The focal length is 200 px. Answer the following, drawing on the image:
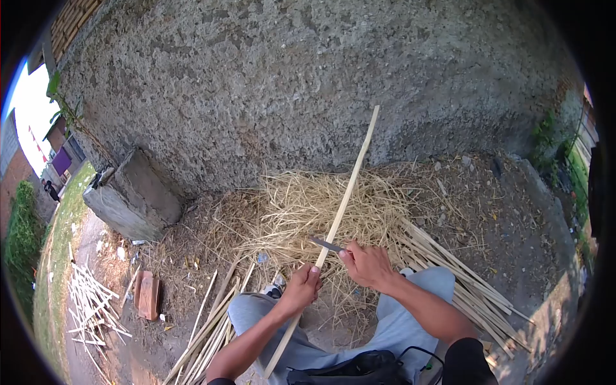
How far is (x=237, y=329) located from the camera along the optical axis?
1.245ft

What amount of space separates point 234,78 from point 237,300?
79.3cm

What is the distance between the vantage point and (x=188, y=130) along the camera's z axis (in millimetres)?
832

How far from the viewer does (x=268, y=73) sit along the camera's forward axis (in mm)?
691

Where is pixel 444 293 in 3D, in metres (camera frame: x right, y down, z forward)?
(0.324, 0.228, 0.319)

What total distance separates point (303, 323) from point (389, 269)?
0.600 m

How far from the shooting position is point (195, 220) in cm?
109.8

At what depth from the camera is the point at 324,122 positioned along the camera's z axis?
2.968 feet

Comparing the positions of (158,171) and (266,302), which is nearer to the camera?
(266,302)

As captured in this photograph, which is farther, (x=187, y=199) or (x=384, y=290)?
(x=187, y=199)

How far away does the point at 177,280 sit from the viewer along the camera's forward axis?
36.54 inches

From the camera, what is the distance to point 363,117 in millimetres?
874

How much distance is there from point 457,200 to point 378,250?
93.6 centimetres

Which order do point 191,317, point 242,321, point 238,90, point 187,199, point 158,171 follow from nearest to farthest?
point 242,321
point 238,90
point 191,317
point 158,171
point 187,199

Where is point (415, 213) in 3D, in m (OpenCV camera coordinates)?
(0.624, 0.114, 0.954)

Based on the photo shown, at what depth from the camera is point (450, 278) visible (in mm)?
346

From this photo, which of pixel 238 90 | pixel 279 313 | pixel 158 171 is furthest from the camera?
pixel 158 171

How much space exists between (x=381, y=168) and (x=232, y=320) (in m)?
1.063

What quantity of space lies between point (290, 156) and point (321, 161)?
0.177 meters

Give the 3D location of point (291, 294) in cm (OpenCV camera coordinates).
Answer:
(-2.0, 20.0, 35.3)

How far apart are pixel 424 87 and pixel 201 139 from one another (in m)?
1.145

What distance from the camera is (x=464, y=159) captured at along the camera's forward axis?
1.007 meters

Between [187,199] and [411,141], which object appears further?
[187,199]
